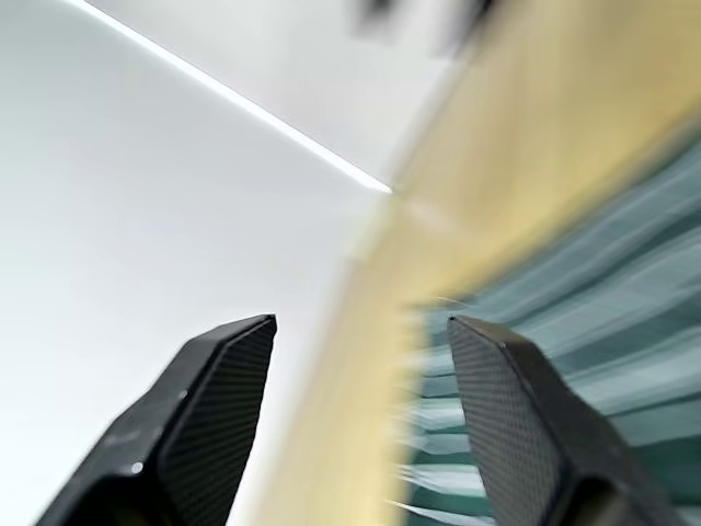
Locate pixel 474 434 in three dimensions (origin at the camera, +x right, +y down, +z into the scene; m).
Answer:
(0.031, 0.038, 0.085)

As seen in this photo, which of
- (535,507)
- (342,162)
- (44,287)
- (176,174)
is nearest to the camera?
(535,507)

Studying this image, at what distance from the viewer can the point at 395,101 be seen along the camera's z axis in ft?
2.62

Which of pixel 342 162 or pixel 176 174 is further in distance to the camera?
pixel 342 162

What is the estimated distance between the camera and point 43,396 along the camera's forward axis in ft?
1.69

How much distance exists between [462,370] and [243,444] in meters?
0.06

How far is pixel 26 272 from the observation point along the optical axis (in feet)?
1.85

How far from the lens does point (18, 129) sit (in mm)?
629

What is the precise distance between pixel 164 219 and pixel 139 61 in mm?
428

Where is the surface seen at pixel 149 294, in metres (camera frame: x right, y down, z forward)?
(-0.400, 0.018, 0.644)

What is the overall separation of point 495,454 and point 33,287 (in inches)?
29.88

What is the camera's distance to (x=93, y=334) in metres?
0.58

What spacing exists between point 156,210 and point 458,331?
2.558 feet

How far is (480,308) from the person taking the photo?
27.7 cm

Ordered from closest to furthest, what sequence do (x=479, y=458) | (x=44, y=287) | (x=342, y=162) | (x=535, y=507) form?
(x=535, y=507), (x=479, y=458), (x=44, y=287), (x=342, y=162)

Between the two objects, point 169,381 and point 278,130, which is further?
point 278,130

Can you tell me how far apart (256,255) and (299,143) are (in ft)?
1.25

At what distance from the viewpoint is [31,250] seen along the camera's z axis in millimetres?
579

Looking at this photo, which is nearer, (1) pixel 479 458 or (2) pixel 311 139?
(1) pixel 479 458

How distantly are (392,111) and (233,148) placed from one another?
0.41 m

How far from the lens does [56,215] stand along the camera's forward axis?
0.61 metres

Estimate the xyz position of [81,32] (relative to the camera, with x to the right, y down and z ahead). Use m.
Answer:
(-0.641, -0.591, 0.758)

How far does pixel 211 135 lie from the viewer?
0.82 m
